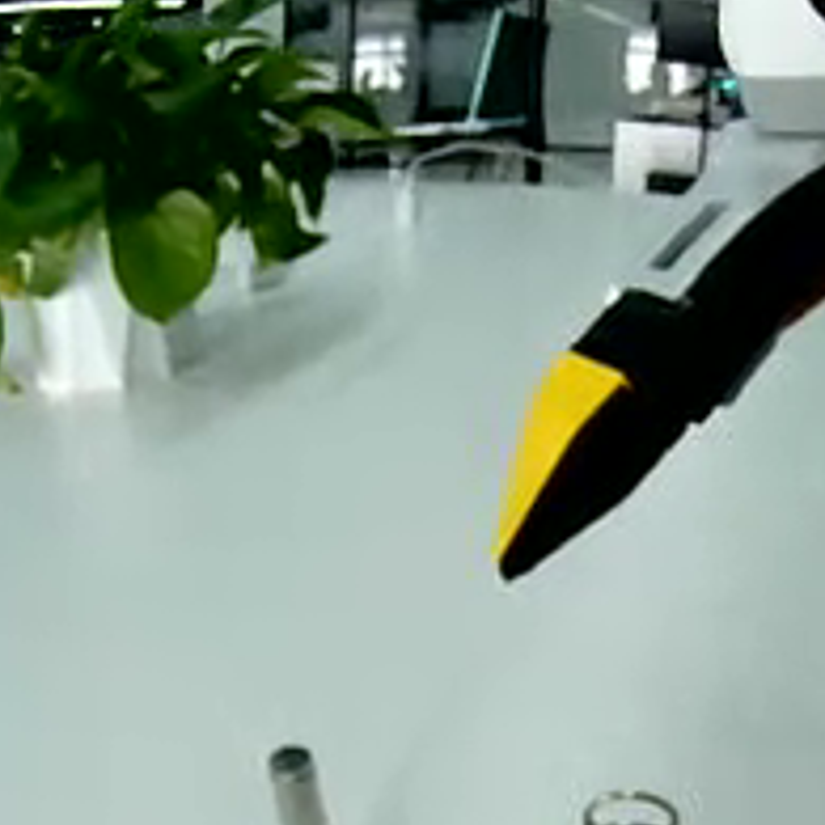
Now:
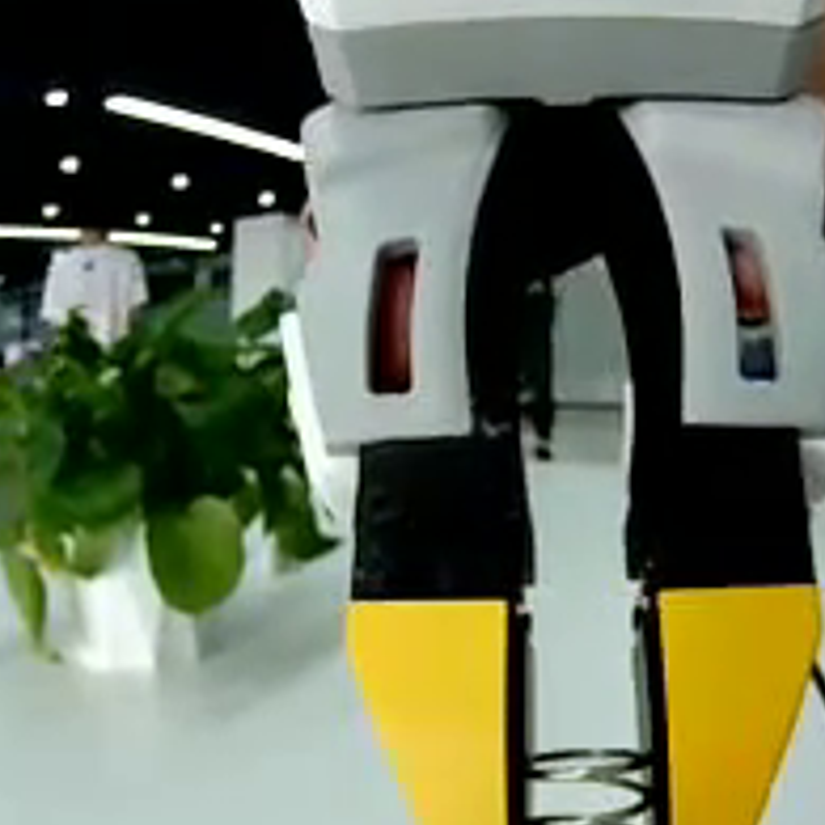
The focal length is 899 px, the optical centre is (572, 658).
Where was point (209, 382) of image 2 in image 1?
[177, 72]
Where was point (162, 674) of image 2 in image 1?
[132, 390]
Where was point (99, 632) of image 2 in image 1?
[61, 355]
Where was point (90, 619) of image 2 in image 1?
[52, 343]
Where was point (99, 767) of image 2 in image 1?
[62, 488]
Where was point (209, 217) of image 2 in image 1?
out of view
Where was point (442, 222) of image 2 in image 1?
moved
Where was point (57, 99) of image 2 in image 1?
out of view
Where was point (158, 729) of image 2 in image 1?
[129, 447]
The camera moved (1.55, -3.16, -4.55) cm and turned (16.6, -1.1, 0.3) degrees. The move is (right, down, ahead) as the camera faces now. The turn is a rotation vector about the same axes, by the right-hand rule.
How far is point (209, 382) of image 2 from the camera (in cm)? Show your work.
Match in image 1: (177, 72)
Lens distortion: too large to triangulate
Depth ≈ 57.3 cm
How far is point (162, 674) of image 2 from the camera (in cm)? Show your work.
Match in image 1: (132, 390)
Lens distortion: too large to triangulate
Depth ≈ 65.7 cm
